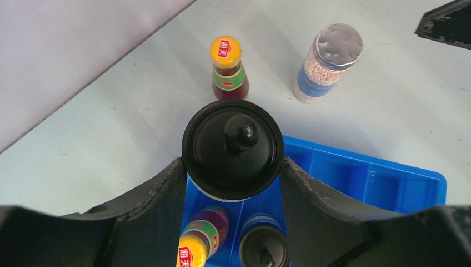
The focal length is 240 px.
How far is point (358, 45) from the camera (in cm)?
28.5
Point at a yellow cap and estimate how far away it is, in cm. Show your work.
Position in the image: (224, 49)
Endpoints: (225, 35), (225, 68)
Apparent span = 68 - 35 = 33 px
True span ≈ 3.4 cm
Distance = focal length · true span / apparent span = 240 · 3.4 / 33 = 24.7 cm
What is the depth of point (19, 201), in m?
0.414
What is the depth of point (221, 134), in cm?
13.6
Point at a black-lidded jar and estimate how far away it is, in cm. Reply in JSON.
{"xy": [233, 147], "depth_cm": 11.8}
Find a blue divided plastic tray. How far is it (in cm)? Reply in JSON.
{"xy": [402, 188], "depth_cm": 38.2}
